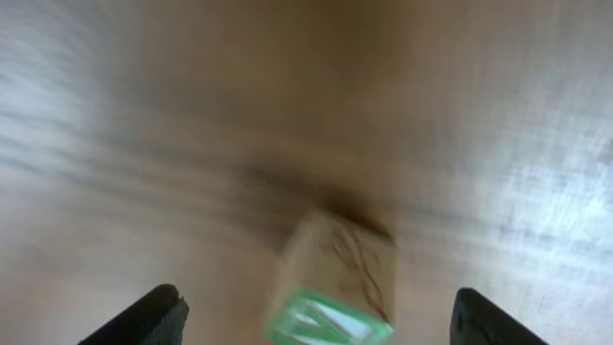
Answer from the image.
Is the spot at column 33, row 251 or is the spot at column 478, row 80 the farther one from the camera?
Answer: The spot at column 33, row 251
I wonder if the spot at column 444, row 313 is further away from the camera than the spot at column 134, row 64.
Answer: Yep
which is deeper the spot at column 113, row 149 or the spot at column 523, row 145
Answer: The spot at column 113, row 149
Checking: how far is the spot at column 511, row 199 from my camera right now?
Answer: 131 mm
